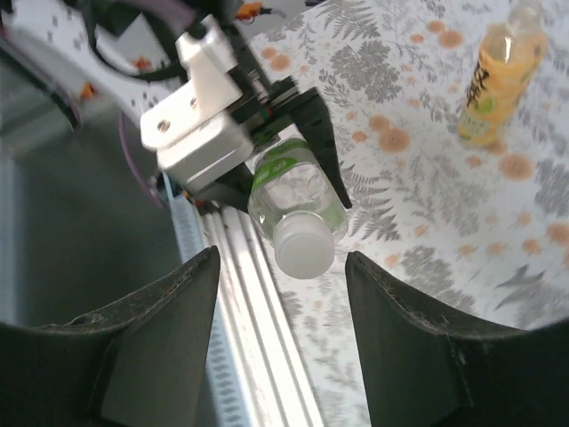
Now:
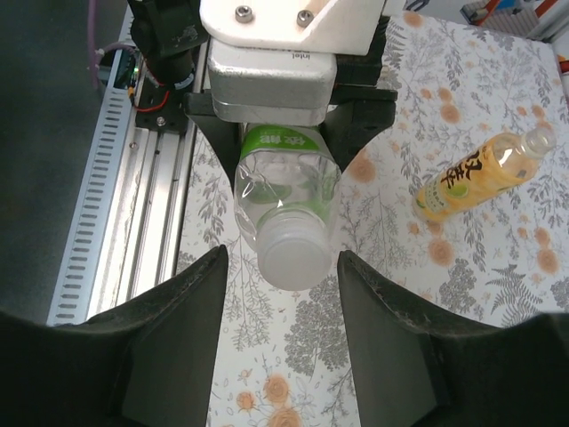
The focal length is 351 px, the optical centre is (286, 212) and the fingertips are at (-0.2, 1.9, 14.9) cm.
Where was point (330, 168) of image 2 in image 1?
[309, 170]
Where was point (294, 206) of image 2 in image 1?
[292, 212]
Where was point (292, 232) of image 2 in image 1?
[290, 232]
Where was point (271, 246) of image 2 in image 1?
[280, 248]
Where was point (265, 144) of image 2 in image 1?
[258, 183]
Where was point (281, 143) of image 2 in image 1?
[269, 175]
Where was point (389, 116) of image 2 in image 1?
[320, 108]
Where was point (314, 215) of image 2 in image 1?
[308, 212]
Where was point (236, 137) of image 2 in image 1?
[241, 189]
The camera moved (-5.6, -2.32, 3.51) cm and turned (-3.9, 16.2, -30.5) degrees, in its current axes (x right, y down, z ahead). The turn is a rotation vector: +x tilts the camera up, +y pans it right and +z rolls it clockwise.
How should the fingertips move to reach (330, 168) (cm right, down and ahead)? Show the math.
In image 1: (309, 170)
Lens distortion: small
Corrected for the turn = (309, 170) rotated by (3.9, -16.2, 30.5) degrees = (238, 137)
Shift in x = 238 - 330 = -92 px
Pixels from centre = 238 - 286 = -48 px
Depth = (focal length · move right - pixels from centre · move ahead) / shift = (351 · (-5.6) - (-48) · 3.51) / (-92) = (-1965.6 - (-168.48)) / (-92) = -1797.12 / (-92) = 19.5 cm
Right of the camera = (x - centre x) · depth / focal length = (330 - 286) · 19.5 / 351 = 2.4 cm
Down from the camera = (y - centre y) · depth / focal length = (168 - 212) · 19.5 / 351 = -2.4 cm
From the fingertips = (right, down, depth) - fingertips = (2.4, -2.4, 19.5) - (-0.2, 1.9, 14.9) = (2.6, -4.3, 4.6) cm
Between the fingers? no
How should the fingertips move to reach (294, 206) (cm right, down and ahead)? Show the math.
In image 1: (292, 212)
Lens distortion: small
Corrected for the turn = (292, 212) rotated by (3.9, -16.2, 30.5) degrees = (201, 165)
Shift in x = 201 - 294 = -93 px
Pixels from centre = 201 - 286 = -85 px
Depth = (focal length · move right - pixels from centre · move ahead) / shift = (351 · (-5.6) - (-85) · 3.51) / (-93) = (-1965.6 - (-298.35)) / (-93) = -1667.25 / (-93) = 17.9 cm
Right of the camera = (x - centre x) · depth / focal length = (294 - 286) · 17.9 / 351 = 0.4 cm
Down from the camera = (y - centre y) · depth / focal length = (206 - 212) · 17.9 / 351 = -0.3 cm
From the fingertips = (right, down, depth) - fingertips = (0.4, -0.3, 17.9) - (-0.2, 1.9, 14.9) = (0.6, -2.2, 3.0) cm
Between the fingers? no
